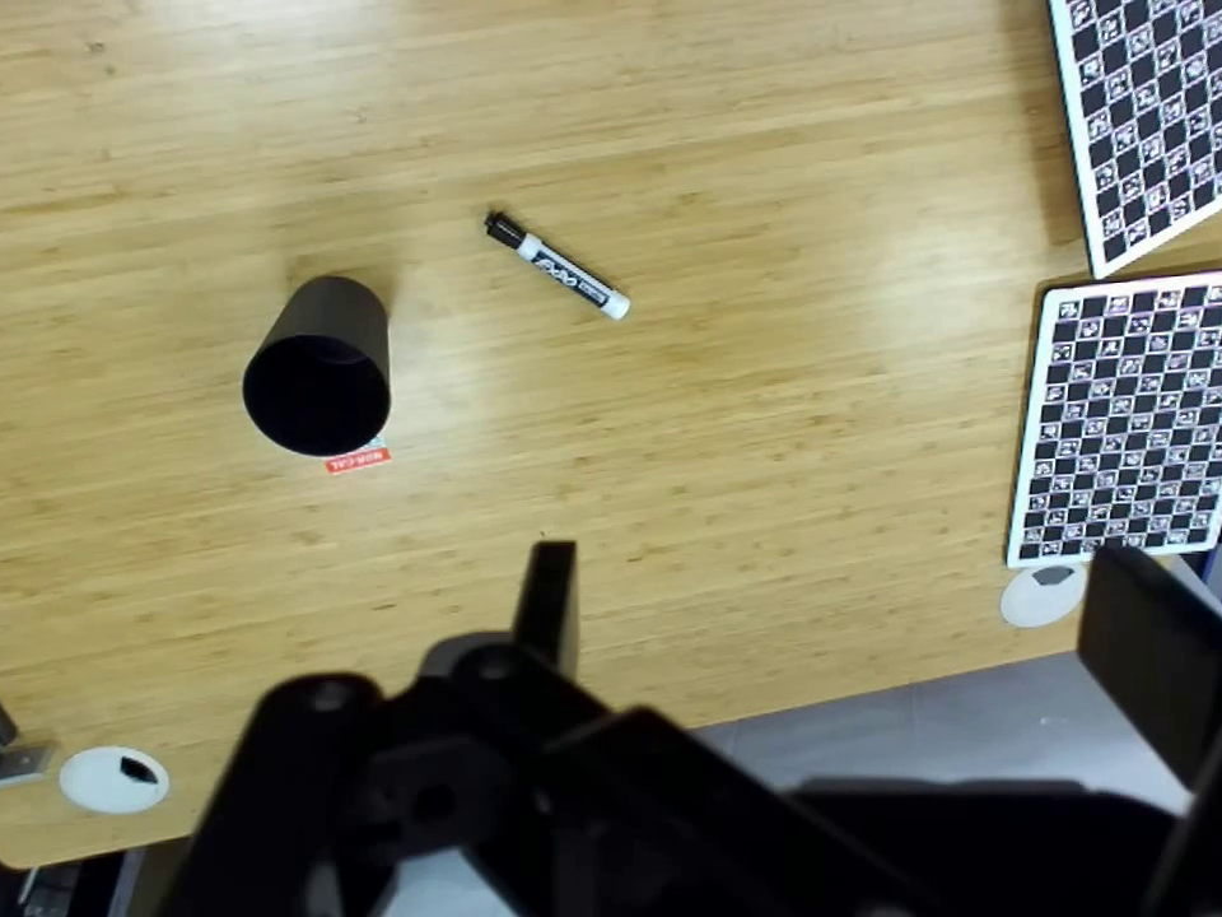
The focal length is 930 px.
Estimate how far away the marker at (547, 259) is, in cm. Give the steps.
Real span ≈ 12.0 cm
Endpoints: (487, 219), (627, 313)
Span in pixels = √((627 - 487)² + (313 - 219)²) = 169 px
Depth = focal length × real span / span in pixels = 930 × 12.0 / 169 = 66.0 cm
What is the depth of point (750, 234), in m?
0.701
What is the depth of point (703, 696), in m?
0.975
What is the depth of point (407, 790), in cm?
11.2
